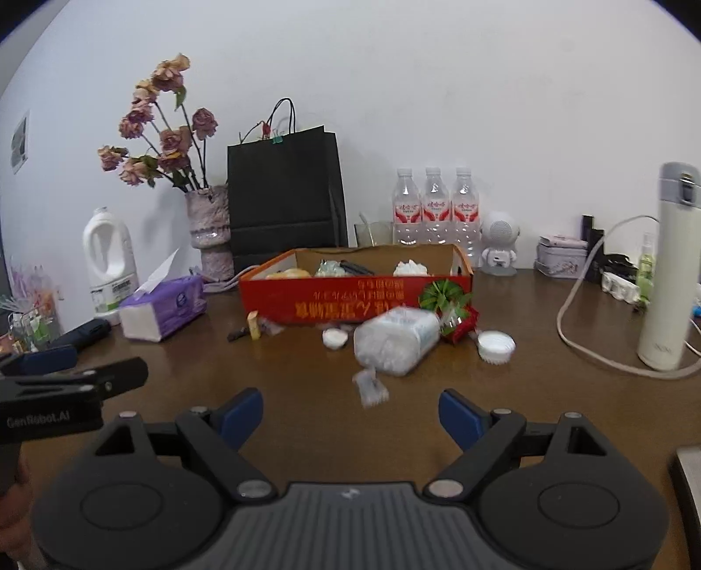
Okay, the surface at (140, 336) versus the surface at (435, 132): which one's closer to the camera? the surface at (140, 336)
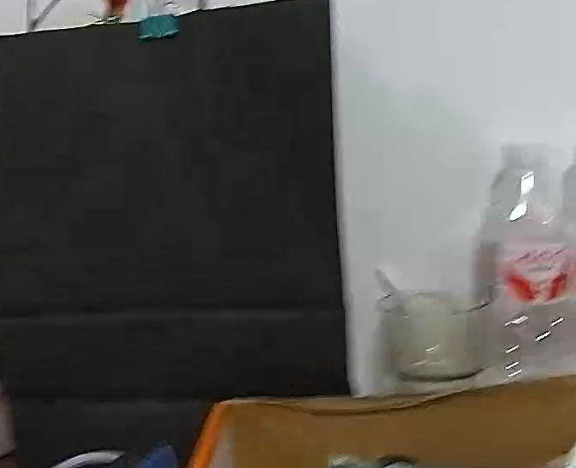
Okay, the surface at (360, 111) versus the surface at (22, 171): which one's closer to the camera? the surface at (22, 171)
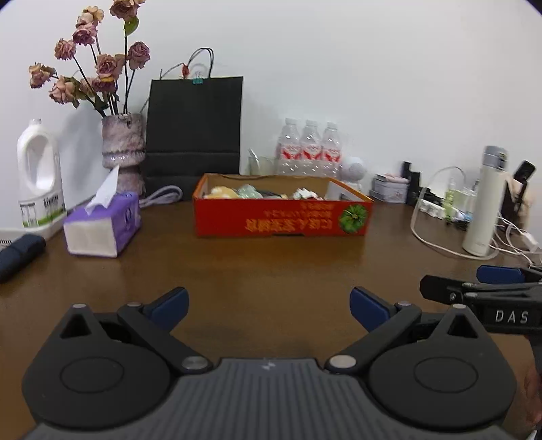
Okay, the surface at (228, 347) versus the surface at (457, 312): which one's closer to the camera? the surface at (457, 312)
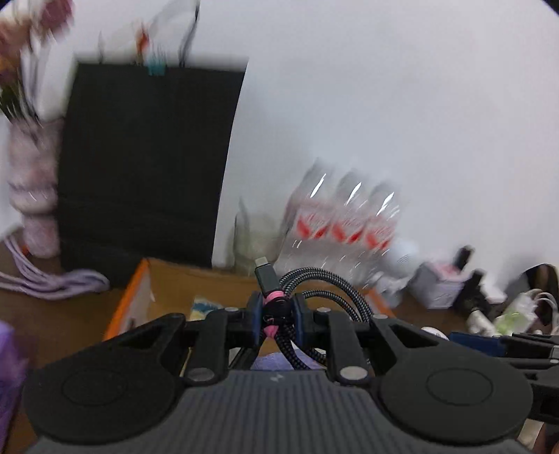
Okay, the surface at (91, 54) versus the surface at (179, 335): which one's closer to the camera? the surface at (179, 335)
